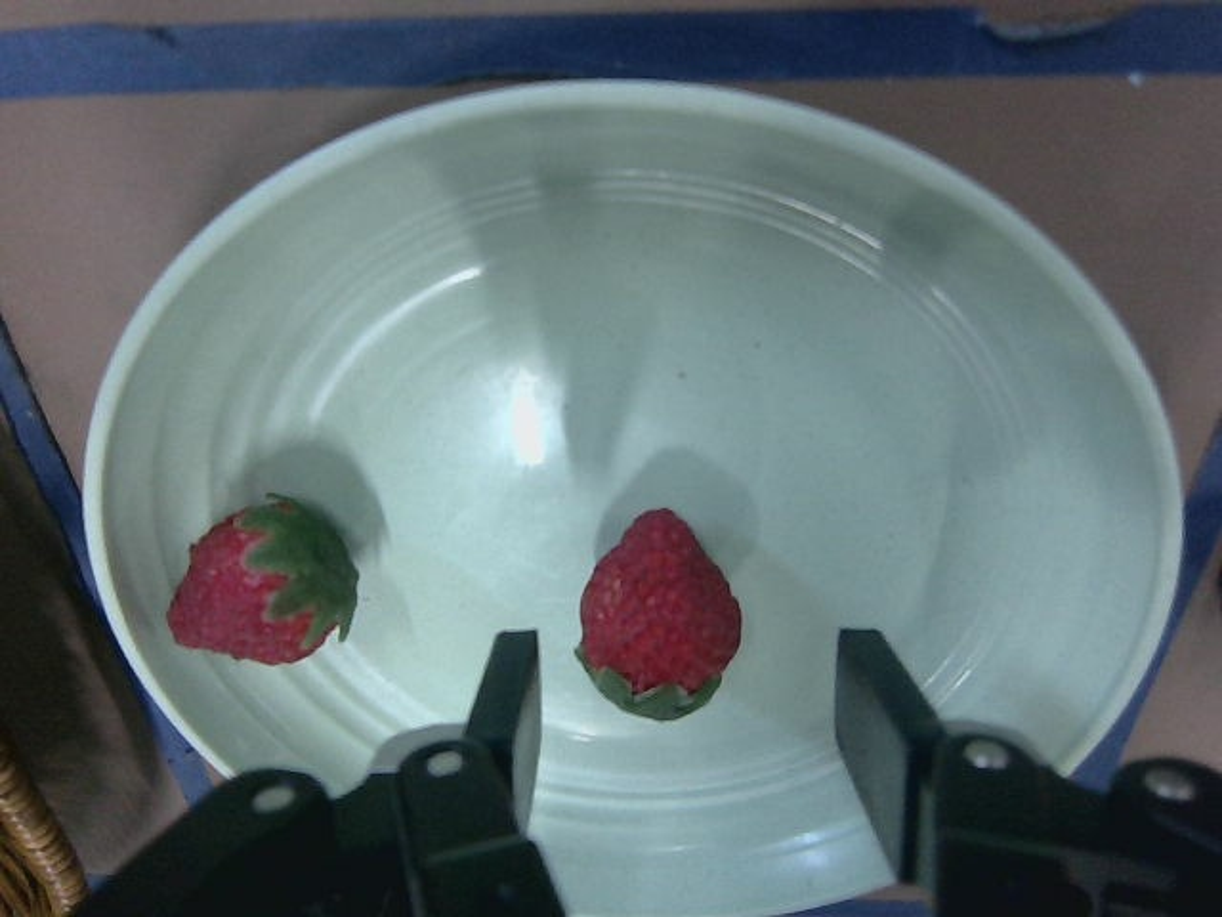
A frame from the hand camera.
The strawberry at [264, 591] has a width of 3.1 centimeters.
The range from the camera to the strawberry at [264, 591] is 16.1 centimeters.
